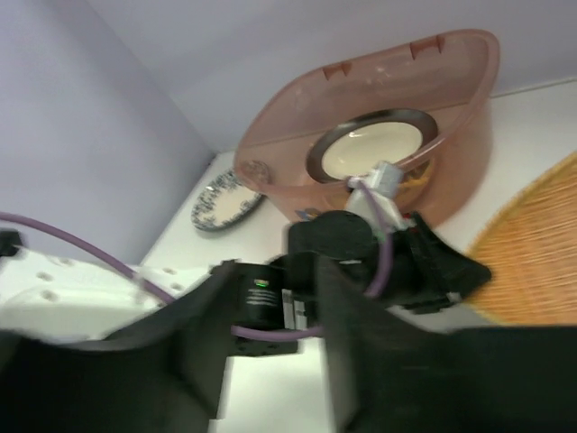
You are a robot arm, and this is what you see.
> I need to know which of the spot at [267, 384] and the spot at [117, 219] is farther from the camera.
the spot at [117, 219]
> Tell me how far into the scene the spot at [447, 237] sits, measured from the camera.
~48.7cm
> What's the depth of the spot at [319, 170] in this frame?
~60.8cm
> Looking at this photo, what's the depth of the spot at [280, 275]?
~33.0cm
> The spot at [169, 184] vs the spot at [55, 46], which is nearer the lens?
the spot at [55, 46]
